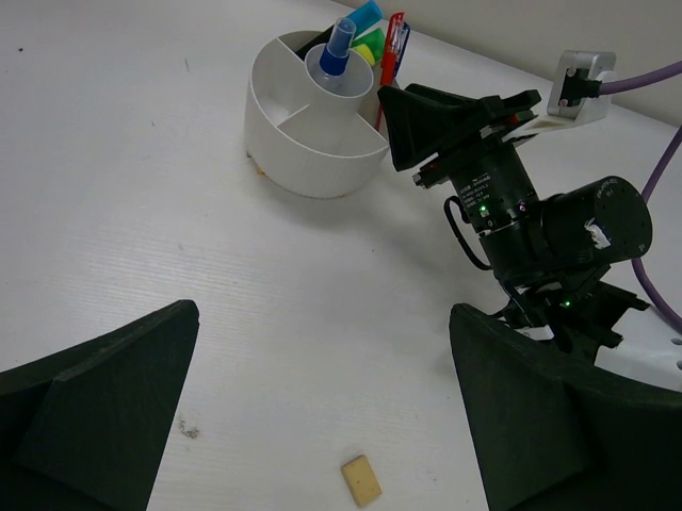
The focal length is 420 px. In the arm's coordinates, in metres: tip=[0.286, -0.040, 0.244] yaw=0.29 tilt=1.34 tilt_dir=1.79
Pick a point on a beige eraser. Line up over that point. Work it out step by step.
Beige eraser: at (358, 474)
Going straight down, the gripper lands at: (247, 394)
Gap right in the image ≈ 0.095 m
Gap up in the image ≈ -0.061 m
Image right, in the arm's axes = (cos(yaw), sin(yaw)) = (cos(0.29), sin(0.29)) = (0.958, 0.286)
Image up, in the arm's axes = (-sin(yaw), cos(yaw)) = (-0.286, 0.958)
Move = gap right × image right + gap up × image up = 0.095 × (0.958, 0.286) + (-0.061) × (-0.286, 0.958) = (0.108, -0.031) m
Target = tip + move = (0.286, -0.040) + (0.108, -0.031) = (0.394, -0.071) m
Distance to move = √(0.108² + (-0.031)²) = 0.112 m
Lined up before moving (within 0.02 m)? 0.112 ≥ 0.02, so no
